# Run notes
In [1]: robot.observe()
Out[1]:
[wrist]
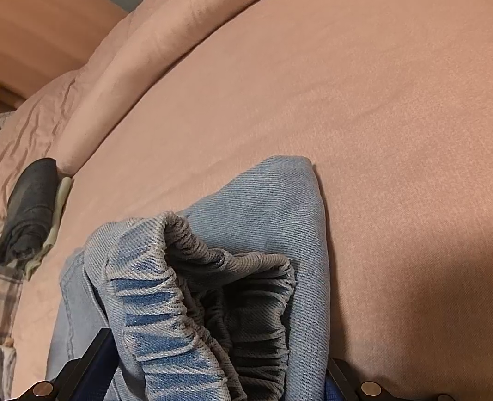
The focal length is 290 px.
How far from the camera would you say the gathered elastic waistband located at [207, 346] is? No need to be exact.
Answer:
7cm.
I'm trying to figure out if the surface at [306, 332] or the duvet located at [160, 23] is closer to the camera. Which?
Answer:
The surface at [306, 332].
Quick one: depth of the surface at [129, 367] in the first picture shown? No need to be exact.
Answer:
8cm.
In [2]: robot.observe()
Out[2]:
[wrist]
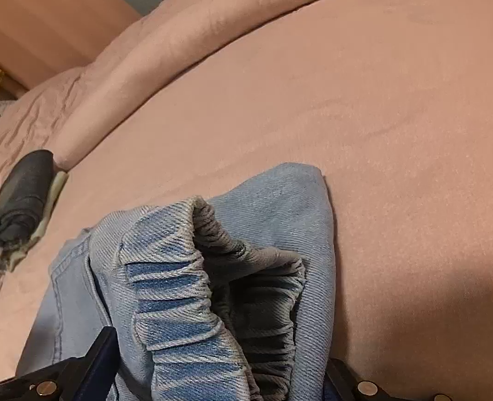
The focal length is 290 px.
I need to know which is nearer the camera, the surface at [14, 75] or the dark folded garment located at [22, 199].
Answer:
The dark folded garment located at [22, 199].
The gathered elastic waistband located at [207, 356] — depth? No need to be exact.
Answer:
7cm.
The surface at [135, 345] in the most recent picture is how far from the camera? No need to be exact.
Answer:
8cm.
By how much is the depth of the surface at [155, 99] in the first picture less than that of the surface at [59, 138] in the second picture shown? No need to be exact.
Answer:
16cm.
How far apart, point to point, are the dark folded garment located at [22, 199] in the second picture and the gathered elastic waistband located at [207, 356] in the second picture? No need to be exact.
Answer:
56cm.
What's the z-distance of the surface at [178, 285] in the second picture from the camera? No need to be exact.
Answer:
7cm.
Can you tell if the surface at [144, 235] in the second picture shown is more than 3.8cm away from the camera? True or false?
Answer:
True.
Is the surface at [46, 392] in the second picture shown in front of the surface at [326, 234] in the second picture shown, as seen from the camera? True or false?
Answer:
True.
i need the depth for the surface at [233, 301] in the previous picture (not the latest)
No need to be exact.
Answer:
10cm.
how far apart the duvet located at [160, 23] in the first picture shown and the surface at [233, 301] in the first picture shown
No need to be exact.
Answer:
40cm.
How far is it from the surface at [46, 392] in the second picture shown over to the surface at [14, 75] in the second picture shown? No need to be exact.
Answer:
169cm.
